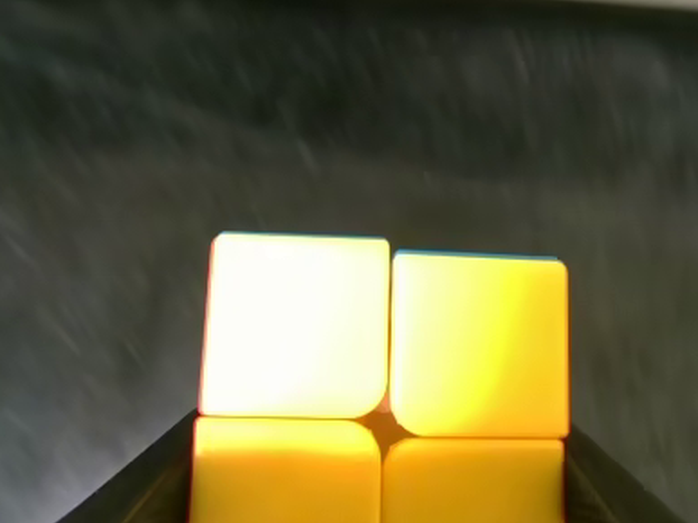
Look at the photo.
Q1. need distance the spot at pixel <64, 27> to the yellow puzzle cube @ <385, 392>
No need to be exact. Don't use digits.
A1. Twenty-three centimetres.

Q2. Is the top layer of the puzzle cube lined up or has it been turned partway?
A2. It looks lined up, with no layer turned partway.

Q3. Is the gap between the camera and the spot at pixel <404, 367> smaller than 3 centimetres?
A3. No.

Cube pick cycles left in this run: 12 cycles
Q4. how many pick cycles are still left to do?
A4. 12 cycles

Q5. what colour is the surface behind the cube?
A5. dark grey, nearly black

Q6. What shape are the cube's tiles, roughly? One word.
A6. Square

